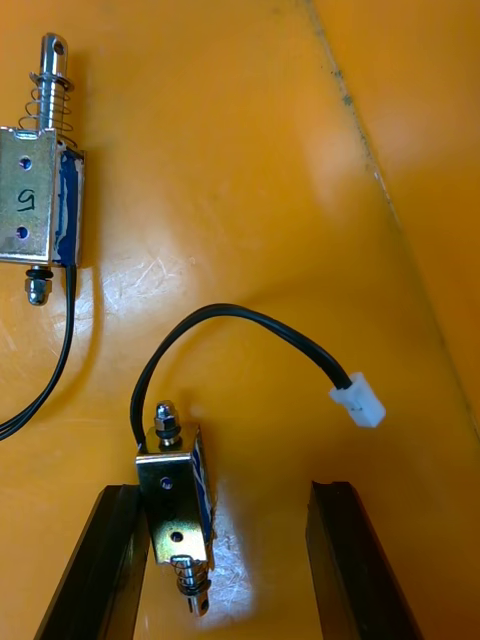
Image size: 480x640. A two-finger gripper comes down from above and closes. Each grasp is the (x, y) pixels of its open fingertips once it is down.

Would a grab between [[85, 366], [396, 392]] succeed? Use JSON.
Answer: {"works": true}

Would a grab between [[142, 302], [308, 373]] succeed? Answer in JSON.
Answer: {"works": false, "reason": "finger_hits_object"}

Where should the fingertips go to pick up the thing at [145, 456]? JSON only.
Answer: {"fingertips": [[88, 398], [265, 481]]}

